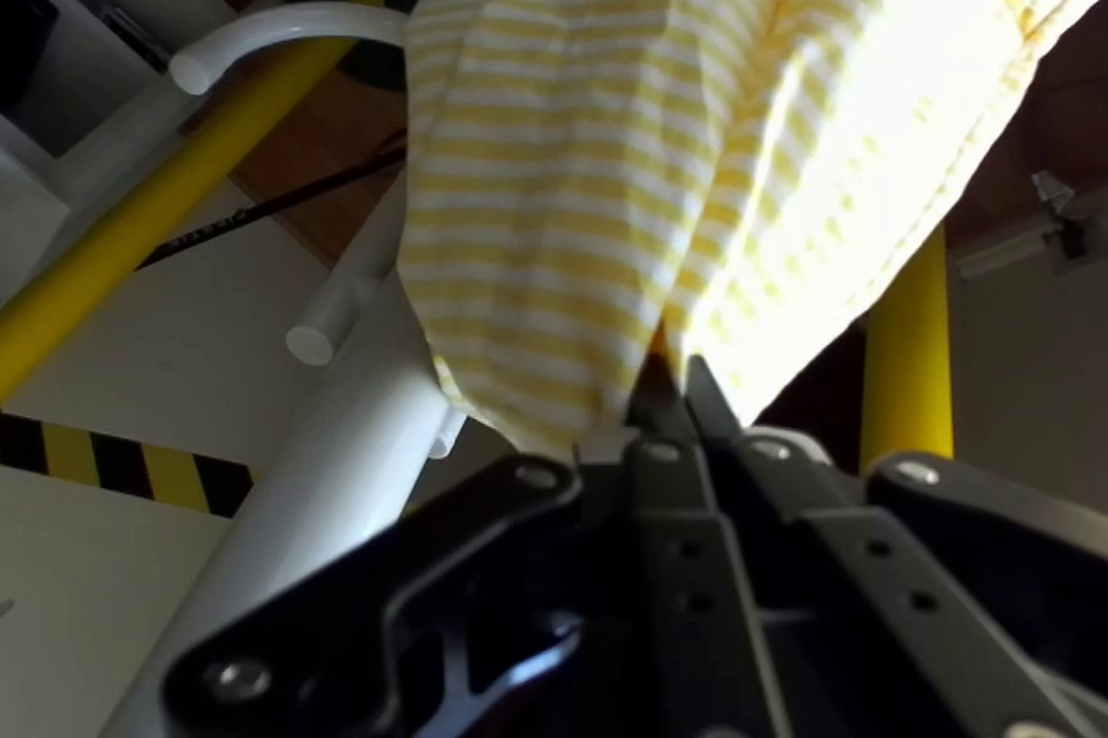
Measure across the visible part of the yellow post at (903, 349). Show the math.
True span ≈ 6.6 cm
Endpoints: (867, 351), (949, 348)
Apparent span = √((949 − 867)² + (351 − 348)²) = 82 px
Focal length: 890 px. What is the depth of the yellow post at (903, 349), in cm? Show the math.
Depth = focal length × true span ÷ apparent span = 890 × 6.6 ÷ 82 = 71.6 cm
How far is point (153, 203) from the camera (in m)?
1.031
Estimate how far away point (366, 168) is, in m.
1.548
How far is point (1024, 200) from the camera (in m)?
1.350
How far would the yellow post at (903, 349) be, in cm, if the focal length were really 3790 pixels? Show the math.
Depth = focal length × true span ÷ apparent span = 3790 × 6.6 ÷ 82 = 305.0 cm
